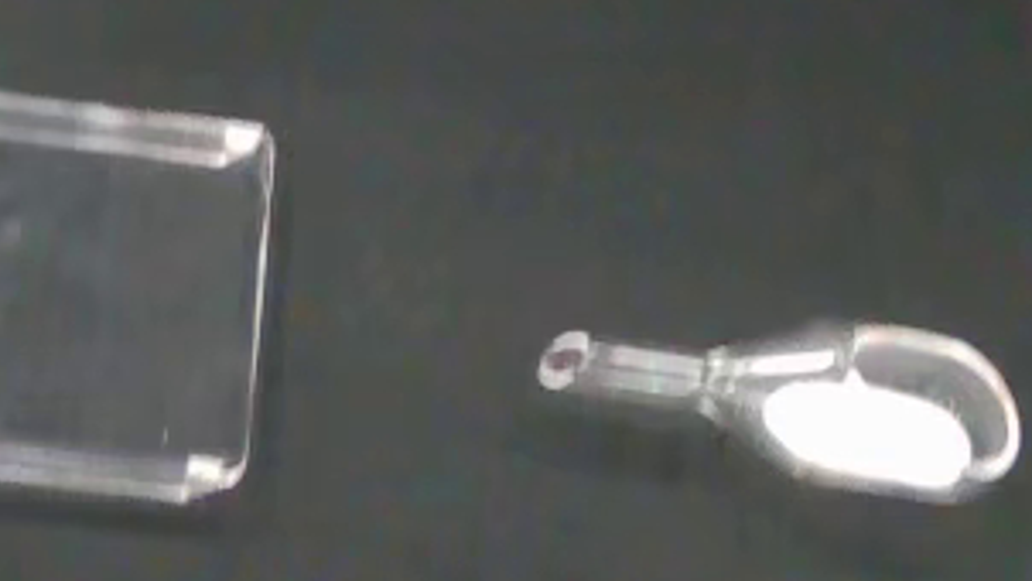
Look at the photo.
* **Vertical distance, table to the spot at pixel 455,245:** 0.0 centimetres.
